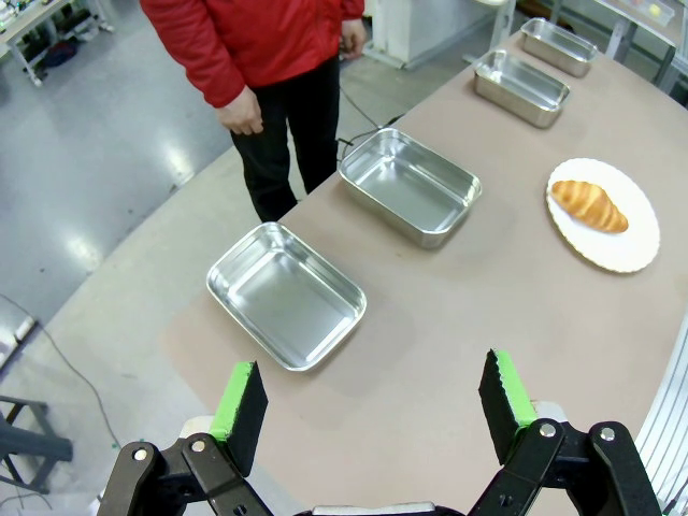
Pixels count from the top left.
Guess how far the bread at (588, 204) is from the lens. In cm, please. 50.7
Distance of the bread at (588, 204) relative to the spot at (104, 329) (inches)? 69.4
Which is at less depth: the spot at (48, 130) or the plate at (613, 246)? plate at (613, 246)
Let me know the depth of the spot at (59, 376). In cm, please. 137.2
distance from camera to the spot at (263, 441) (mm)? 427
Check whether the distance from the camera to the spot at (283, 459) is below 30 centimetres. No
